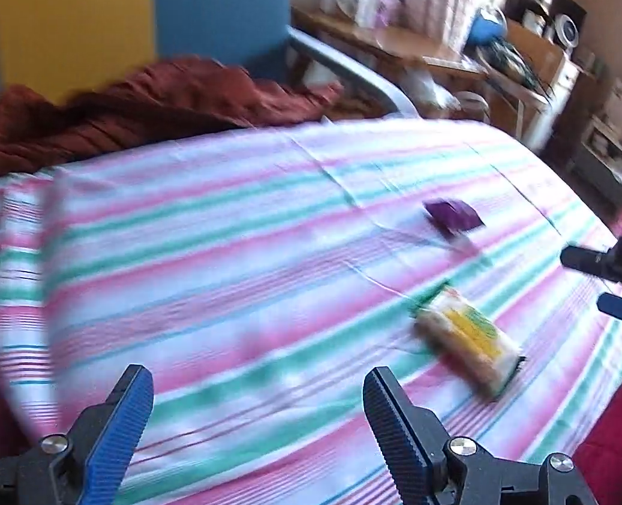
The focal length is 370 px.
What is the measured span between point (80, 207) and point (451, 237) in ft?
1.31

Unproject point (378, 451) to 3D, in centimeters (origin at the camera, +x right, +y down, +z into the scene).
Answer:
(4.9, 13.2, 21.9)

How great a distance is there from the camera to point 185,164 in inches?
15.27

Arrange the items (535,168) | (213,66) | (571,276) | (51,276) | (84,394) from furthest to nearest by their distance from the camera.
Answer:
(535,168) → (213,66) → (571,276) → (51,276) → (84,394)

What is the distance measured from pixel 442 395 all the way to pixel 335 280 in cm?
13.4

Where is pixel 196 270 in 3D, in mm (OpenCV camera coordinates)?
(-93, 15, 291)

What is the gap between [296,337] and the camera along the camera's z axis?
0.27 metres

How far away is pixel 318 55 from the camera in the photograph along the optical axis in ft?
2.80

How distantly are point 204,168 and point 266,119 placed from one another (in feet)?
0.59

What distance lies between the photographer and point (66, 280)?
252 millimetres

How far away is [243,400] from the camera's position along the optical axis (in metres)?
0.23

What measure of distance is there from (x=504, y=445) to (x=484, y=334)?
0.313 feet

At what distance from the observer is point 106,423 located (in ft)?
0.23

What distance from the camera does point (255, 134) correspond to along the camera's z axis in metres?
0.46

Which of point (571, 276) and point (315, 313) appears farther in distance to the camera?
point (571, 276)

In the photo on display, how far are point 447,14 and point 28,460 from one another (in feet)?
5.52

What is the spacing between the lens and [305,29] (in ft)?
3.73

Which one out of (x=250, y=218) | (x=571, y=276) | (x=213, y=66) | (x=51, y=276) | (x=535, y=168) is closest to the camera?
(x=51, y=276)

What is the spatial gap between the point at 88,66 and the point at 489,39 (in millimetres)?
1922

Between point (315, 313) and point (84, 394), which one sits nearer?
point (84, 394)

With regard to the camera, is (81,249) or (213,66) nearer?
(81,249)

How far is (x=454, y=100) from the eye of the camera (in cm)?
113.4

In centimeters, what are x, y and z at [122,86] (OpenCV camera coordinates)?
(-27.0, -25.2, 45.4)
